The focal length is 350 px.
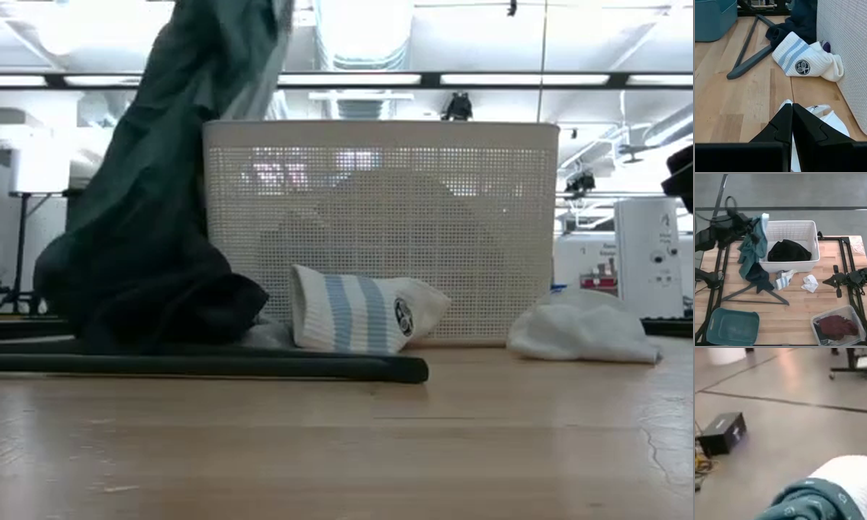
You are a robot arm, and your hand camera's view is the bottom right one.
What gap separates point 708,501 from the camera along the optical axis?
2.610 meters

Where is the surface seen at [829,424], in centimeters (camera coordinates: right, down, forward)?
(46.8, -8.1, 347.0)

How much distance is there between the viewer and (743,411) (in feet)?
14.204

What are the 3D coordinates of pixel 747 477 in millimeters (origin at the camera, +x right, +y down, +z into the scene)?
(-270, 360, 2828)

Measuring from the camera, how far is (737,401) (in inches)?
184.30

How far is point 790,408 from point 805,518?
401.7 centimetres

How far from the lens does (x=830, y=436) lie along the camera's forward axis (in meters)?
3.232

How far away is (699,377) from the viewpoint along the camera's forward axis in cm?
585.0

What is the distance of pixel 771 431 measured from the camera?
360.5 cm

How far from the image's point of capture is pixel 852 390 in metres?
4.270

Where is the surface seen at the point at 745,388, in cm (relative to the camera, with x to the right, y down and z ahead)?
(-50.8, -62.9, 512.9)

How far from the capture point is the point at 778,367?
5.611 m

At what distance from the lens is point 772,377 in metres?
5.299
